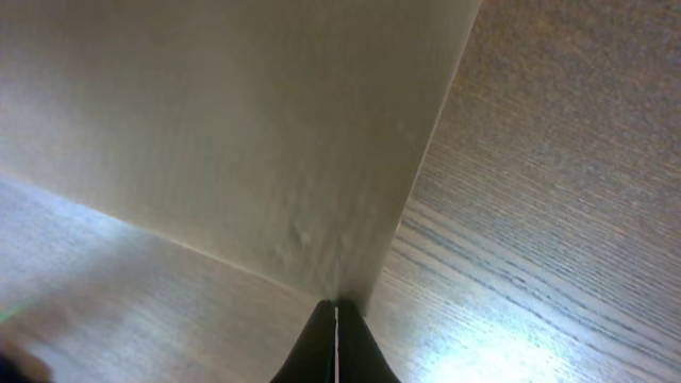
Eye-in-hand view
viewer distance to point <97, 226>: 278 mm
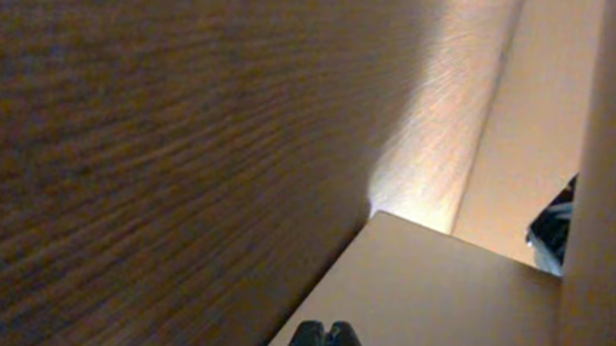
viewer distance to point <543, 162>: 861 mm
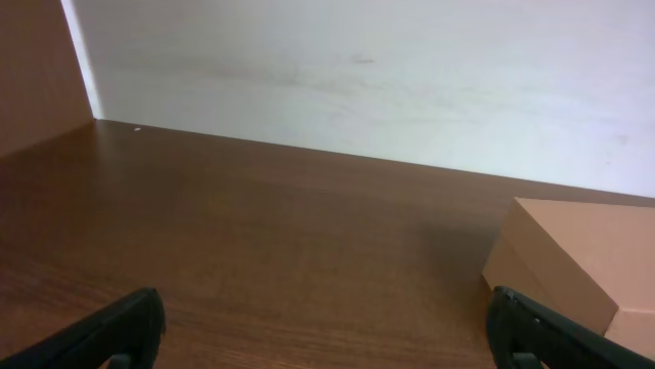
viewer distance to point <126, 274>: 327 mm
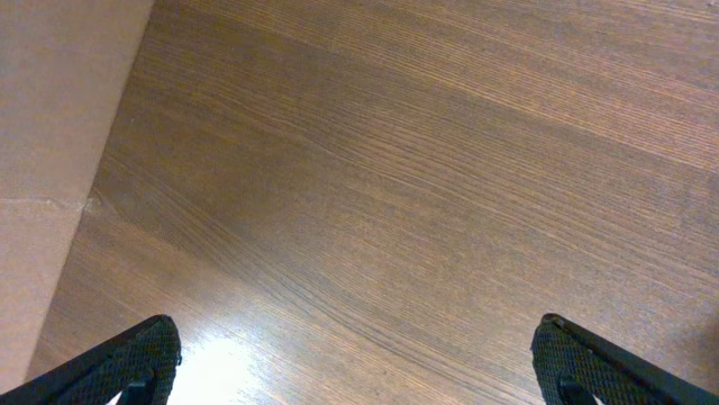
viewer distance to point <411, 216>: 371 mm
